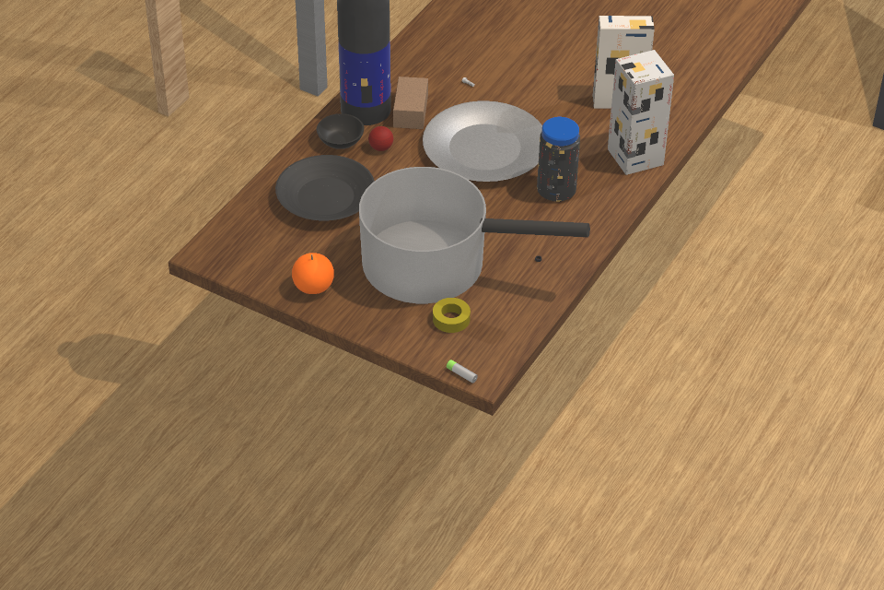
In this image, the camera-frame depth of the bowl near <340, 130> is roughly 3.34 m.
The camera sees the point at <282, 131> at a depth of 4.57 m.
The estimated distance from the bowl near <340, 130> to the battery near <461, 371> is 0.61 m.
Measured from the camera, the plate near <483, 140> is 3.33 m away.
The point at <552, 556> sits 3.68 m from the camera.
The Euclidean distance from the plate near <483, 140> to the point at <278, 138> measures 1.31 m.
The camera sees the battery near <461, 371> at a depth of 2.92 m.
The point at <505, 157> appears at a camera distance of 3.29 m.
